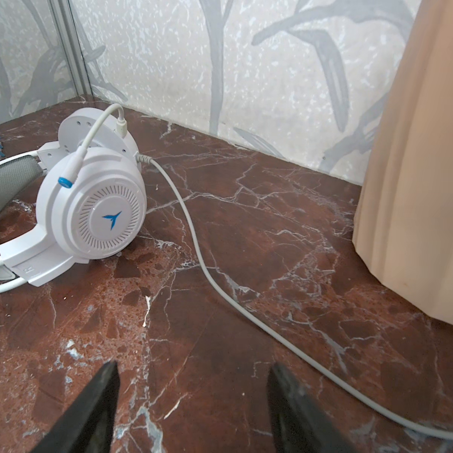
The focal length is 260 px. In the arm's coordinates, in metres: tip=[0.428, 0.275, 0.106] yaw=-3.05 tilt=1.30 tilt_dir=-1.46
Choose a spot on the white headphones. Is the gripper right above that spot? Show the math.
White headphones: at (91, 194)
Where the gripper would land: (193, 437)
Gap right in the image ≈ -0.076 m
Gap up in the image ≈ 0.128 m
Image right, in the arm's axes = (cos(yaw), sin(yaw)) = (cos(-3.05), sin(-3.05)) = (-0.996, -0.091)
Image up, in the arm's axes = (-sin(yaw), cos(yaw)) = (0.091, -0.996)
Move = gap right × image right + gap up × image up = -0.076 × (-0.996, -0.091) + 0.128 × (0.091, -0.996) = (0.087, -0.121) m
New position = tip + move = (0.428, 0.275) + (0.087, -0.121) = (0.515, 0.154) m
Length of the move = √(0.087² + (-0.121)²) = 0.149 m
Lined up (within 0.02 m)? 0.149 ≥ 0.02, so no
